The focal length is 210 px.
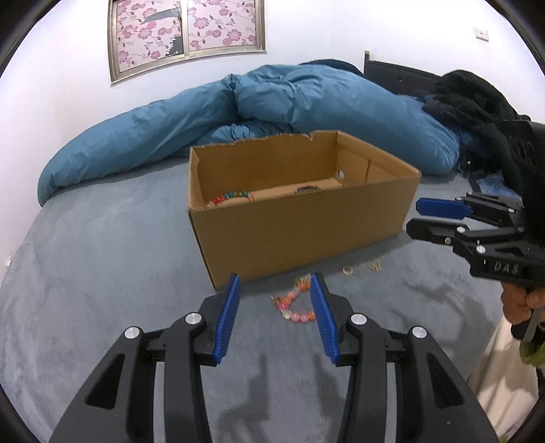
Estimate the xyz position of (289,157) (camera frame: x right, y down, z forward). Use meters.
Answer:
(0.034, -0.143, 0.395)

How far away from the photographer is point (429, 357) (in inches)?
1.99

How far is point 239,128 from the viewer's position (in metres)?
0.587

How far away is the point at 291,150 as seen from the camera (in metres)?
0.387

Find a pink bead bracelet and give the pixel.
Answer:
(295, 308)

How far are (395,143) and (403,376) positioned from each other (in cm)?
51.4

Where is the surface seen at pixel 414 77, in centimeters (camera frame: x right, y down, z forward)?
(89.1, -96.0, 82.6)

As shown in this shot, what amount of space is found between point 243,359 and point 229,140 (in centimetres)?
58.1

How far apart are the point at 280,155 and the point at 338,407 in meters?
0.397

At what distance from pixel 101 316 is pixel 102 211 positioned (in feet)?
1.023

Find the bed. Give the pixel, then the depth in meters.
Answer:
[102,273], 0.242 meters

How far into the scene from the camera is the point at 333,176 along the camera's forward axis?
0.454 meters

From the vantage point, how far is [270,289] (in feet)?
0.781

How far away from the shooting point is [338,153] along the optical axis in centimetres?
41.5

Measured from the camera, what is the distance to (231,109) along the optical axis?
0.570m

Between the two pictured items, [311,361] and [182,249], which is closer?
[311,361]

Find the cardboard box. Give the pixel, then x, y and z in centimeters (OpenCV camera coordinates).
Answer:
(300, 225), at (2.8, -0.5, 21.3)

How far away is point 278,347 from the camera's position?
18.3 cm

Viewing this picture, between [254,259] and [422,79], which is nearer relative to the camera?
[254,259]

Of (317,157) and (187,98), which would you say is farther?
(187,98)
